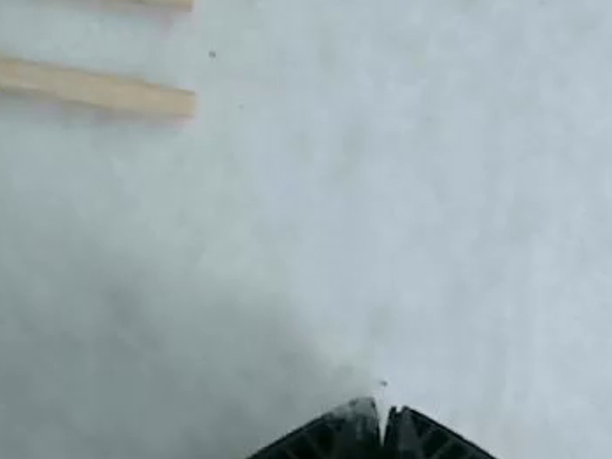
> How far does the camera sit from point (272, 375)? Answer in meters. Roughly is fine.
0.15m
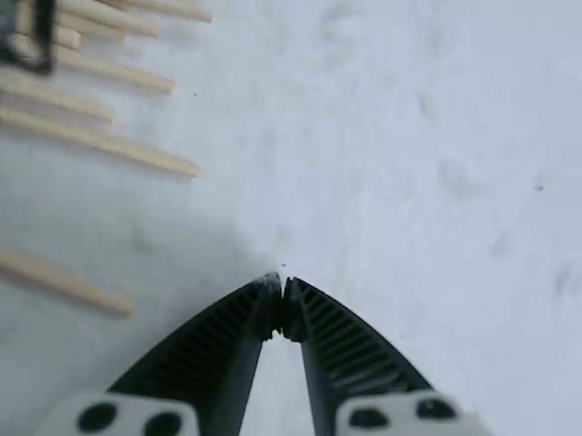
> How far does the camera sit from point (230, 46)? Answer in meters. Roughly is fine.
0.15m
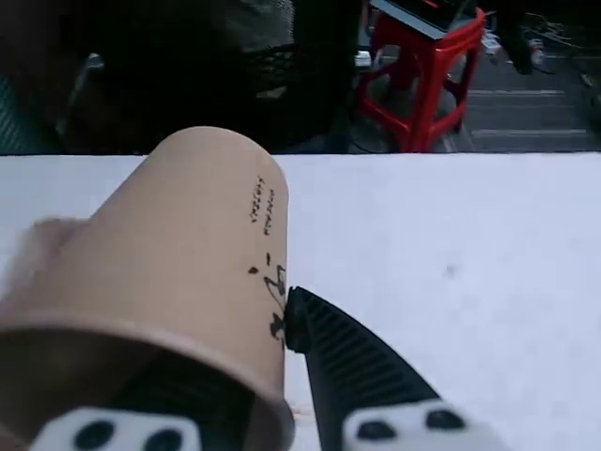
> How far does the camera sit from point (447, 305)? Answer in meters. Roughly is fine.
0.40m
